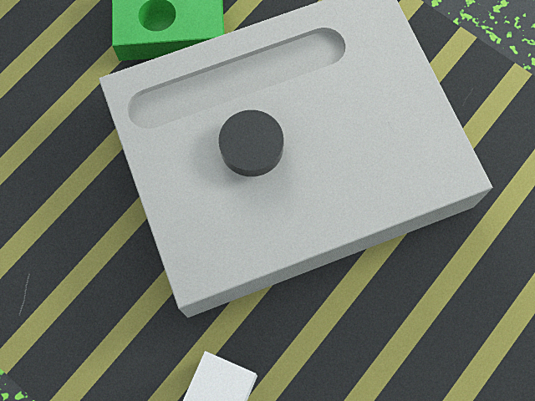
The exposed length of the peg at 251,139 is 0.010 metres.
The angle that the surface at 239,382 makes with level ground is 0 degrees.
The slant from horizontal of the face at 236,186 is 0 degrees.
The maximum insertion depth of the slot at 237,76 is 0.004 metres.
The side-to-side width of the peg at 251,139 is 0.032 metres.
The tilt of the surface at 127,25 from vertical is 90 degrees.
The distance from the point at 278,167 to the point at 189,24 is 0.105 metres.
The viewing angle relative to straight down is 17 degrees.
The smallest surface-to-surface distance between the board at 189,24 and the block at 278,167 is 0.008 metres.
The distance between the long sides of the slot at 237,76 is 0.022 metres.
